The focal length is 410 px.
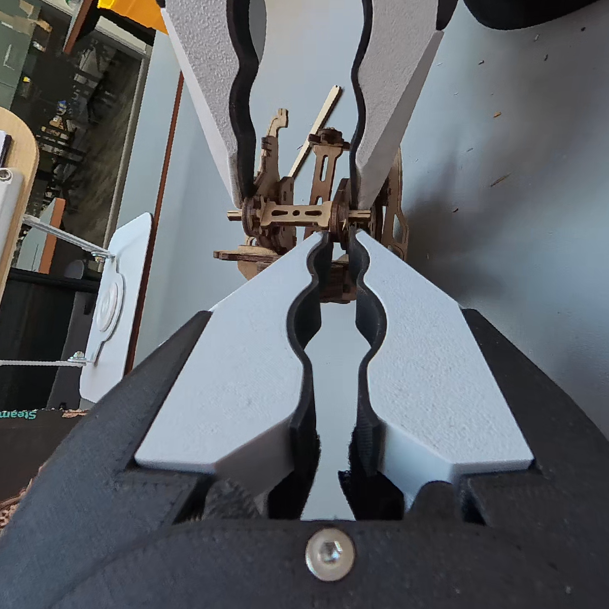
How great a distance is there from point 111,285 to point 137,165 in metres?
0.187

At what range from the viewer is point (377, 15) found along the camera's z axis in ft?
0.341

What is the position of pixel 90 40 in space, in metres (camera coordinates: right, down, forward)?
(-2.241, -2.835, 4.362)

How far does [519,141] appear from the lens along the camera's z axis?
0.151 m

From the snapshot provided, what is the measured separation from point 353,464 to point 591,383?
108 millimetres

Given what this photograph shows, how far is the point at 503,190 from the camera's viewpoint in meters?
0.154

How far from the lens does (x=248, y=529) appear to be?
0.056 metres

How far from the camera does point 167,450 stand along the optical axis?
0.071 metres

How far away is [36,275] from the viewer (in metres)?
1.244

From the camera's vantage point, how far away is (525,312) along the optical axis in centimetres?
14.2

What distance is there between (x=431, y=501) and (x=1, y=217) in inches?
17.93

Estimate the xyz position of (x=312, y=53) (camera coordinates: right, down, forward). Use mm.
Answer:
(8, -185, 284)

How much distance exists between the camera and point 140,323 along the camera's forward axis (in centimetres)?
47.0

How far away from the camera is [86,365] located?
0.537 m

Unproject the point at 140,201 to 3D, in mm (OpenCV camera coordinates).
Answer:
(-210, -139, 551)

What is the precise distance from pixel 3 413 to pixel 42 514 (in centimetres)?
32.4
